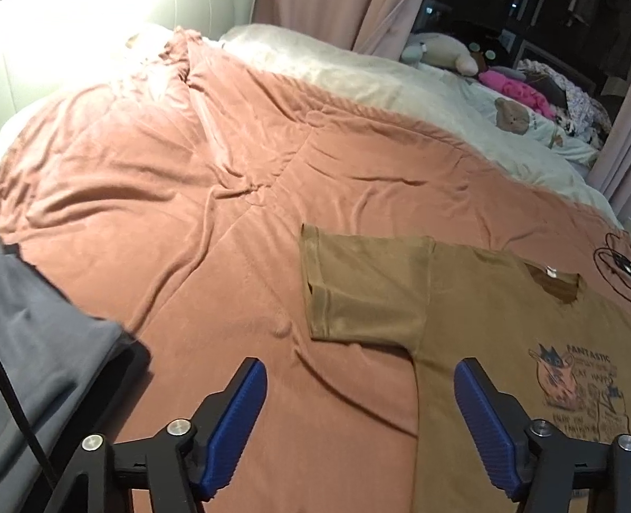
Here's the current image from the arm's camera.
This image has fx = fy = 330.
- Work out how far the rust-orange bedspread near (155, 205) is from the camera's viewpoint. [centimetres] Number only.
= 41.4
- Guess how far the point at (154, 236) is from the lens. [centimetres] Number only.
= 37.4
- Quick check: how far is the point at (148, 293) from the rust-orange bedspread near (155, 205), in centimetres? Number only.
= 16.2
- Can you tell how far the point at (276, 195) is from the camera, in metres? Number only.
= 0.510
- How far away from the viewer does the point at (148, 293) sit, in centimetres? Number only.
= 30.5
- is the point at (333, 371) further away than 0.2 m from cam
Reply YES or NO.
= YES
